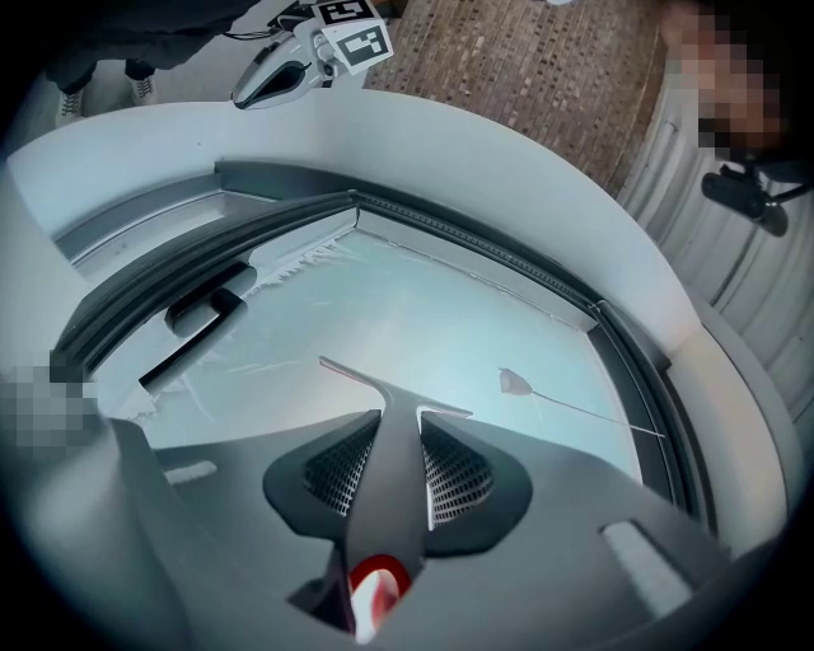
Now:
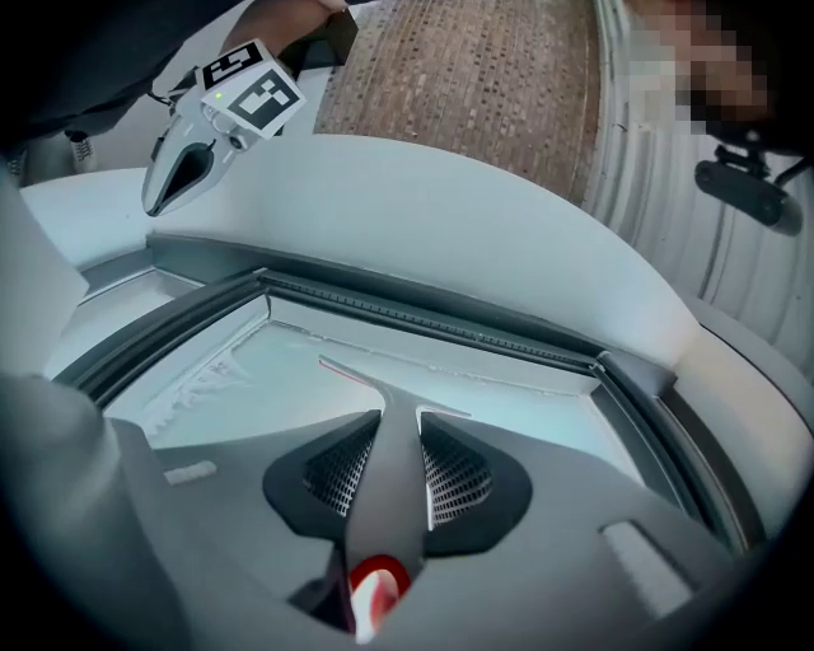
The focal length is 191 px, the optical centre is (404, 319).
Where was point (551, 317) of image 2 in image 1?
[564, 262]
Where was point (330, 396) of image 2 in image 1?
[410, 272]
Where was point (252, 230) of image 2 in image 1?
[337, 160]
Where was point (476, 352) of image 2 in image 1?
[505, 269]
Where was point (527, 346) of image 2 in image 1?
[542, 273]
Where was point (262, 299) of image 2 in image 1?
[353, 211]
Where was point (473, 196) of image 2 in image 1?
[518, 160]
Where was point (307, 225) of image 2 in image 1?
[388, 162]
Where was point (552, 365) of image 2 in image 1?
[559, 294]
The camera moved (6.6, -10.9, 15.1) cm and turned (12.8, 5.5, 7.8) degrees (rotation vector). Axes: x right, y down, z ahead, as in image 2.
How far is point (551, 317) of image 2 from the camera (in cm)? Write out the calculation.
In image 1: (564, 262)
Lens distortion: too large to triangulate
Depth by eye: about 37.7 cm
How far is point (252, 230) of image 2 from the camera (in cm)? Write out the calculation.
In image 1: (337, 160)
Lens distortion: too large to triangulate
Depth by eye: about 36.1 cm
